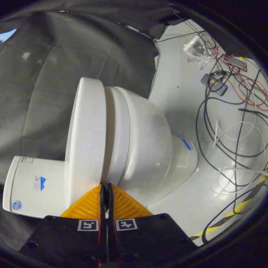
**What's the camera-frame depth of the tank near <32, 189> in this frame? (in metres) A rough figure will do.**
About 0.29 m from the camera.

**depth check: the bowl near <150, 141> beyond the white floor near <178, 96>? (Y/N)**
N

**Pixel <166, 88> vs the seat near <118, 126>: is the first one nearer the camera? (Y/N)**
N

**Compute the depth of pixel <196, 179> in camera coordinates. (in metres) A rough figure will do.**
Somewhere near 0.36 m.

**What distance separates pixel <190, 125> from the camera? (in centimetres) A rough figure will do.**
That's 44 cm.

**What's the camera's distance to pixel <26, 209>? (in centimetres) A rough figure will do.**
21 cm or so.

